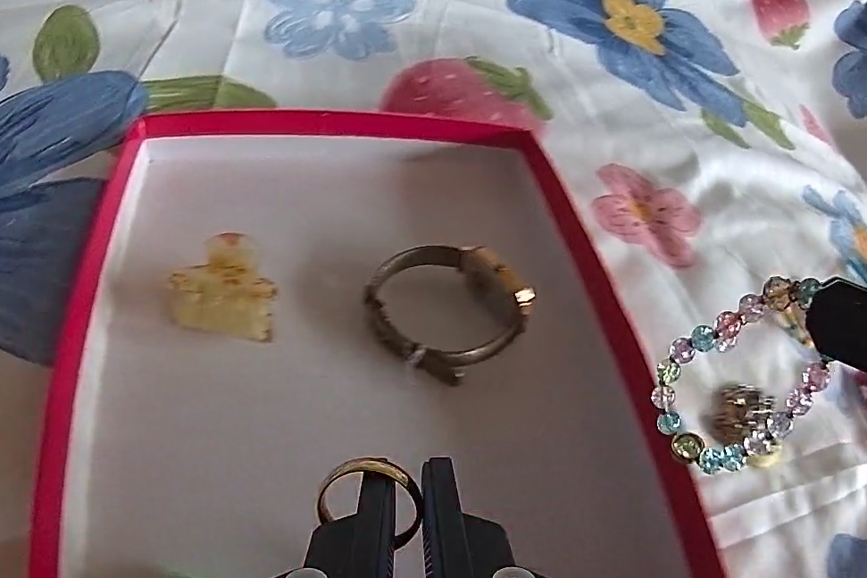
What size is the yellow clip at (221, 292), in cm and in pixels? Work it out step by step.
True size ≈ 3.9 cm
Opposite edges: (217, 333), (228, 232)
Size in the image = √((228 - 217)² + (333 - 232)²) = 102 px
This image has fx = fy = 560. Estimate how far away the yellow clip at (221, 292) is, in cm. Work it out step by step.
Depth = focal length × true size / size in the image = 560 × 3.9 / 102 = 21.4 cm
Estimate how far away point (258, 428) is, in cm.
19.1
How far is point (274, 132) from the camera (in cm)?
26.6
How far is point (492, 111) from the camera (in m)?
0.330
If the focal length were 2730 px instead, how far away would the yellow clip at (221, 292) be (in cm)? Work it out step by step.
Depth = focal length × true size / size in the image = 2730 × 3.9 / 102 = 104.4 cm
